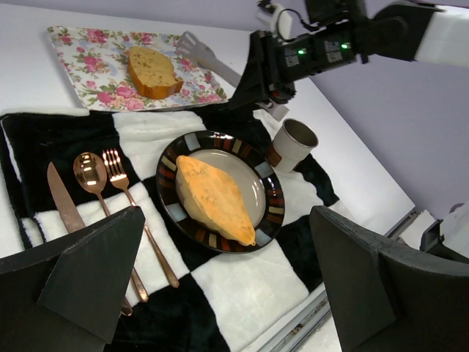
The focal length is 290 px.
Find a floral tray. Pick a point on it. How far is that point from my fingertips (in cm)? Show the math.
Where the fingertips would meet: at (225, 211), depth ≈ 14.9 cm
Floral tray: at (93, 55), depth ≈ 52.2 cm
Ahead = object depth − fingertip depth = 52.2 − 14.9 = 37.3 cm
Right of the fingertips ≈ -25.8 cm
Down from the fingertips ≈ -24.6 cm
Straight-line distance = √(ahead² + right² + down²) = √(37.3² + (-25.8)² + (-24.6)²) = 51.6 cm
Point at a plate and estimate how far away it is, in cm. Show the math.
Pixel: (218, 149)
Edge pixels: (159, 161), (281, 222)
Apparent span = √((281 − 159)² + (222 − 161)²) = 136 px
Actual span ≈ 21.8 cm
Depth = focal length × actual span ÷ apparent span = 290 × 21.8 ÷ 136 = 46.5 cm
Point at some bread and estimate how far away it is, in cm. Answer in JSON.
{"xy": [150, 69], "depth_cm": 53.9}
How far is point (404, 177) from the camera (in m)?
0.787
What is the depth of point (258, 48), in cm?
41.9
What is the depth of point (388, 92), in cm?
76.2
